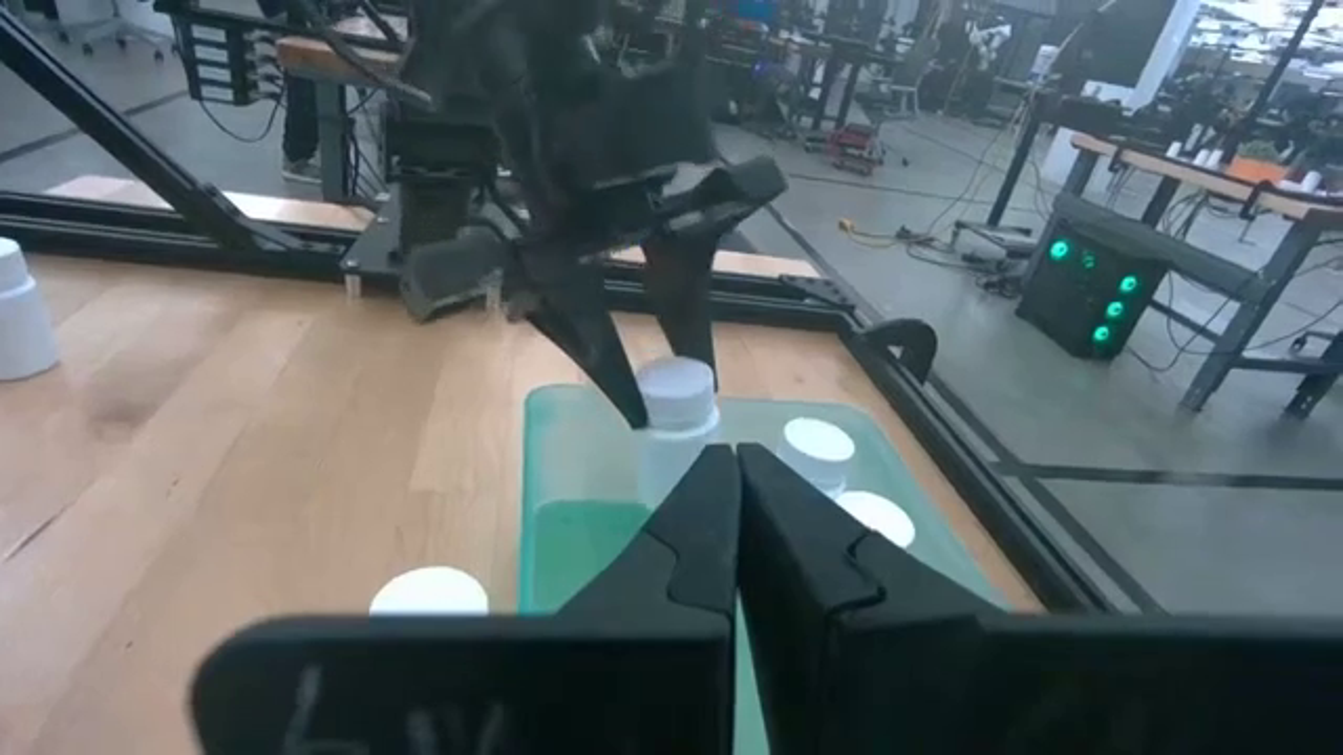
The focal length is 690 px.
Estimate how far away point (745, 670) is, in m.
0.29
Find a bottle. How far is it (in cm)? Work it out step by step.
Position in the image: (674, 378)
Opposite edges: (644, 432), (717, 431)
Apparent size = √((717 - 644)² + (432 - 431)²) = 73 px
Real size ≈ 3.4 cm
Distance from the camera = focal length · real size / apparent size = 690 · 3.4 / 73 = 32.1 cm
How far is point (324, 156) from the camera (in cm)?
162.7
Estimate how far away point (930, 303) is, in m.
3.27
